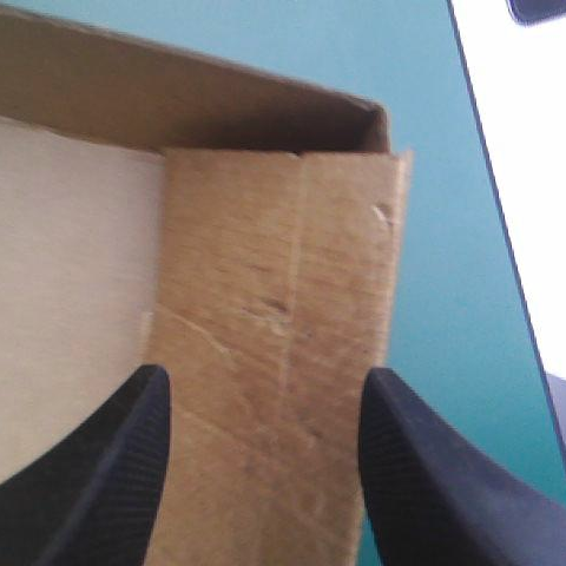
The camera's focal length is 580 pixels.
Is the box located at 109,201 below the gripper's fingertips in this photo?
no
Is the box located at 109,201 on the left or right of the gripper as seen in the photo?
left
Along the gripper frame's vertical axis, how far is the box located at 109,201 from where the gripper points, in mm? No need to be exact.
10 up
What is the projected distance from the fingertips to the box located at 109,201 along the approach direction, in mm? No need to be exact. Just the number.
128
